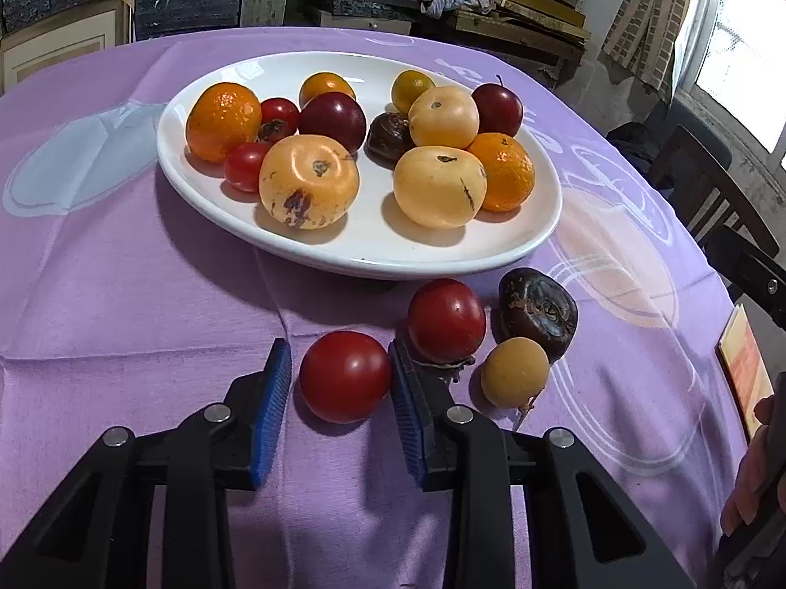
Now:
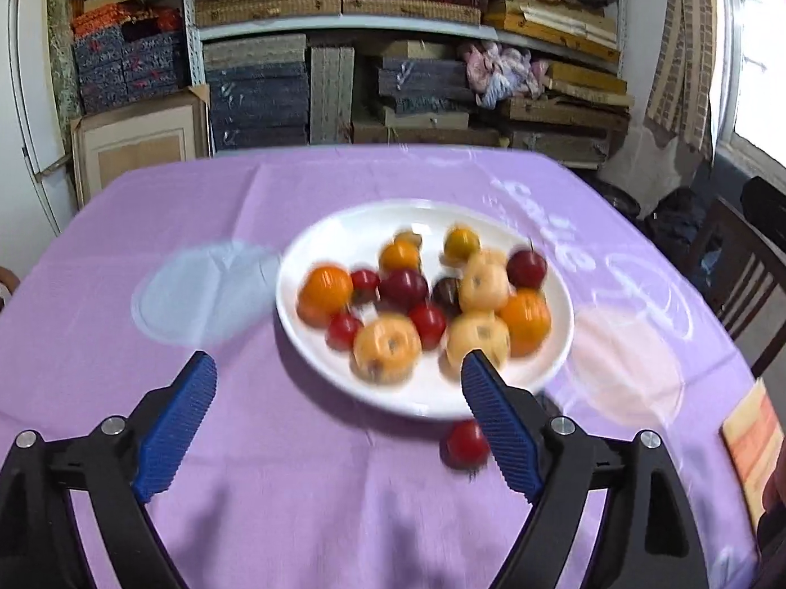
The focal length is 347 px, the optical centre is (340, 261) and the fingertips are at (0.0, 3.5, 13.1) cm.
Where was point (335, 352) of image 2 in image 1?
[234, 197]
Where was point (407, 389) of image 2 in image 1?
[340, 240]
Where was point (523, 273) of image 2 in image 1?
[494, 109]
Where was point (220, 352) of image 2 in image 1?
[83, 216]
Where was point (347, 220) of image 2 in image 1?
[261, 62]
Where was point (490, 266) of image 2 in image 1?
[453, 91]
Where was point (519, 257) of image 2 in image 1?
[488, 89]
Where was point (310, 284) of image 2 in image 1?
[200, 105]
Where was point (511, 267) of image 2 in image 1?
[478, 101]
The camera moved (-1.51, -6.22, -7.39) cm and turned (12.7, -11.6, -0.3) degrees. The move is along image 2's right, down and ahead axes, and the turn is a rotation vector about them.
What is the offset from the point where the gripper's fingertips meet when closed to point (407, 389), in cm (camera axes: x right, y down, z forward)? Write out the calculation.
In image 1: (340, 240)
Lens distortion: too large to triangulate
Depth by eye: about 22.8 cm
Right of the camera: about 4.7 cm
Down from the camera: about 9.0 cm
From the fingertips = (right, down, depth) - fingertips = (4.7, 9.0, 22.8) - (0.0, 3.5, 13.1) = (4.7, 5.5, 9.7) cm
If I closed now, would that point be between the fingertips? no
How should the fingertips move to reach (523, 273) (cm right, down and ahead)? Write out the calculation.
In image 1: (494, 109)
Lens distortion: too large to triangulate
Depth by eye: about 25.0 cm
Right of the camera: about 14.7 cm
Down from the camera: about 0.9 cm
From the fingertips = (right, down, depth) - fingertips = (14.7, 0.9, 25.0) - (0.0, 3.5, 13.1) = (14.7, -2.6, 11.9) cm
If I closed now, would that point be between the fingertips? no
